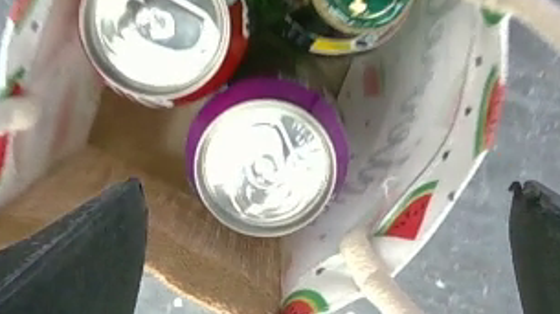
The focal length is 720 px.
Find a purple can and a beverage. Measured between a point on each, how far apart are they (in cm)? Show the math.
Purple can: at (268, 140), depth: about 27.2 cm
Beverage: at (162, 11), depth: about 25.8 cm
Difference across the image: about 6.0 cm
Depth difference = 27.2 - 25.8 = 1.4 cm
Distance = sqrt(difference across the image^2 + depth difference^2) = sqrt(6.0^2 + 1.4^2) = 6.2 cm
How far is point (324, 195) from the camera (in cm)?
27.7
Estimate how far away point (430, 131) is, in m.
0.287
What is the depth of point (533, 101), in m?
0.396
